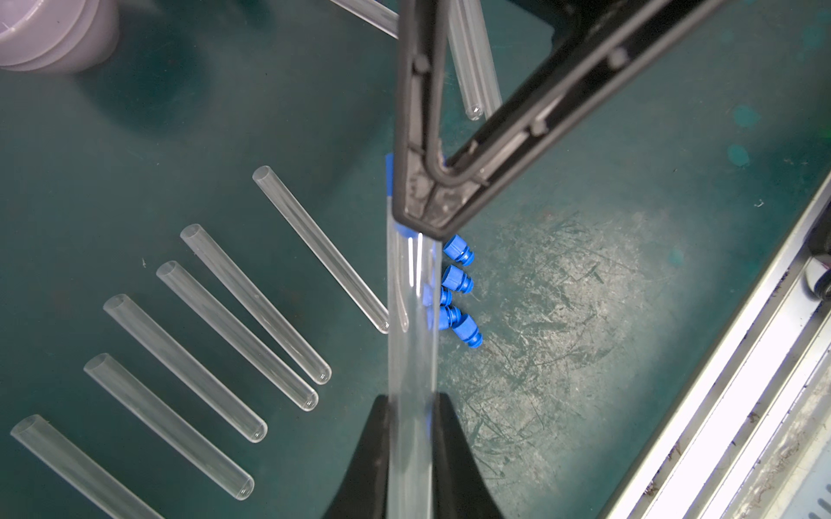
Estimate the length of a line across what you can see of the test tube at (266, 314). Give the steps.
Physical span ≈ 15.5 cm
Endpoints: (186, 227), (327, 381)
Apparent span = √((327 - 186)² + (381 - 227)²) = 209 px
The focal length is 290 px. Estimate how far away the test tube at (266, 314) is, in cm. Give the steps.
Depth = focal length × physical span / apparent span = 290 × 15.5 / 209 = 21.5 cm
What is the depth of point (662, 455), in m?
0.205
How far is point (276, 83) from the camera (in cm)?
22.8
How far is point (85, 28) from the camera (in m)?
0.196
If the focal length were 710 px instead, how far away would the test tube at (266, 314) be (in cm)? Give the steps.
Depth = focal length × physical span / apparent span = 710 × 15.5 / 209 = 52.7 cm
